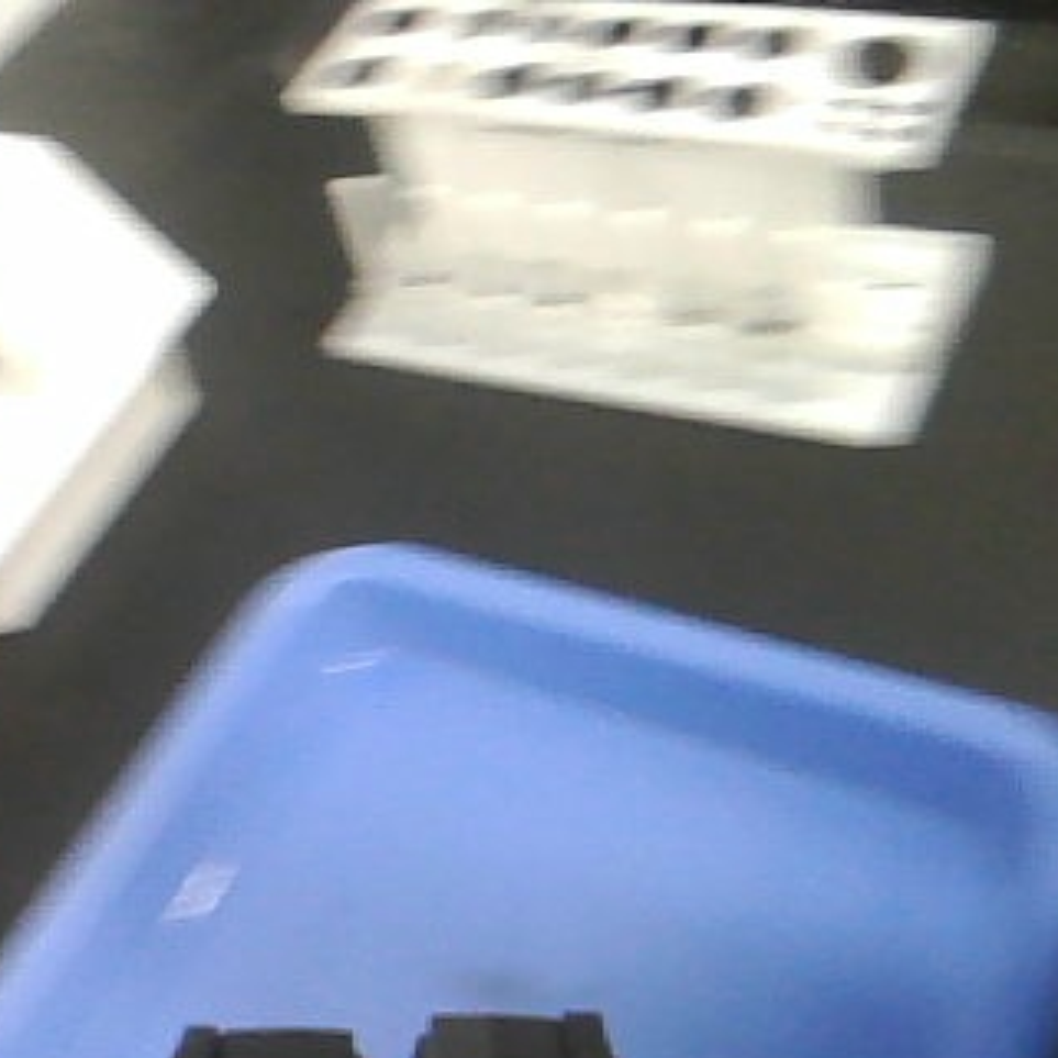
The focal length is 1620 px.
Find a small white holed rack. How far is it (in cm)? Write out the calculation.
Location: (617, 212)
Endpoints: (332, 202), (958, 232)
Size in the image = √((958 - 332)² + (232 - 202)²) = 627 px
Actual size ≈ 23.3 cm
Depth = focal length · actual size / size in the image = 1620 · 23.3 / 627 = 60.2 cm
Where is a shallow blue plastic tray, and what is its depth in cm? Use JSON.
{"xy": [443, 782], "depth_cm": 50.7}
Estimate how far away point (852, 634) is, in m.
0.506
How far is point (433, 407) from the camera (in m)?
0.617
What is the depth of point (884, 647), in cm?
49.9
